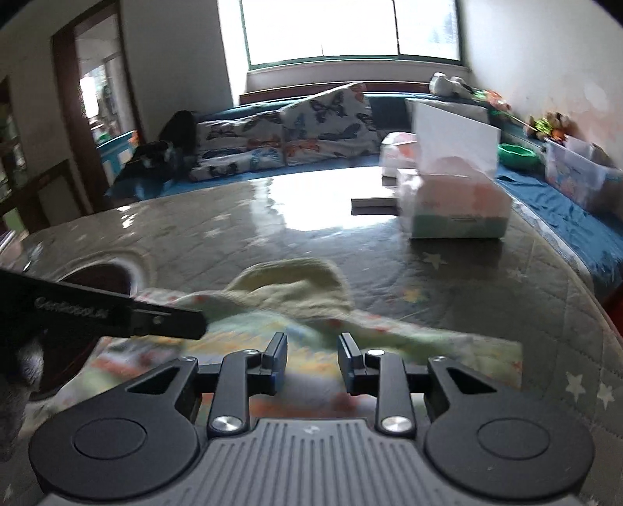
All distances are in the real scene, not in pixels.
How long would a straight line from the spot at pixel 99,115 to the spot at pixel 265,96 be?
2.787 metres
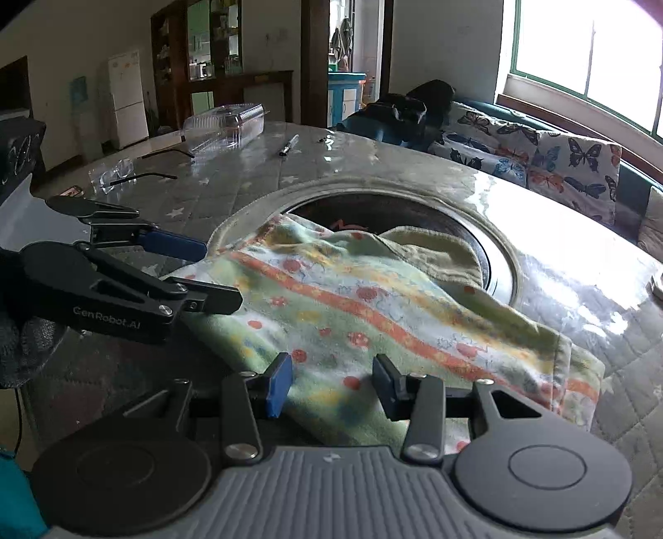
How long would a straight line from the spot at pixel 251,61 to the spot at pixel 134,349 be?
3.311 metres
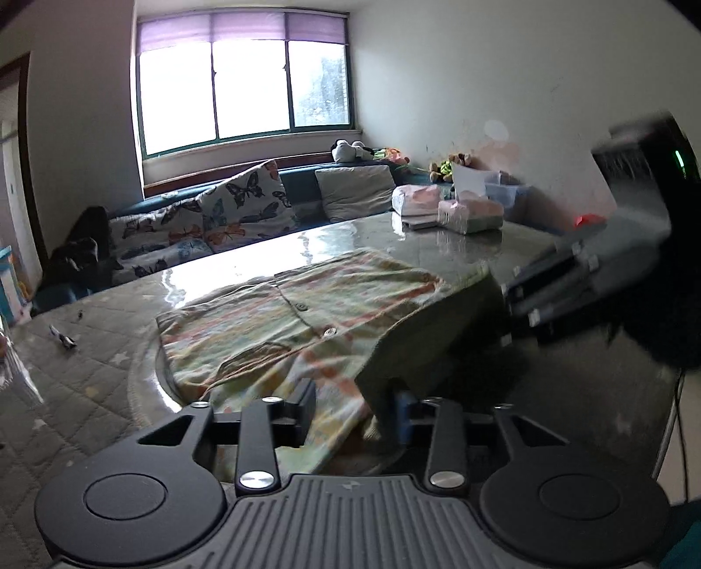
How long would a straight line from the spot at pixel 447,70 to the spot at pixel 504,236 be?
2.152 metres
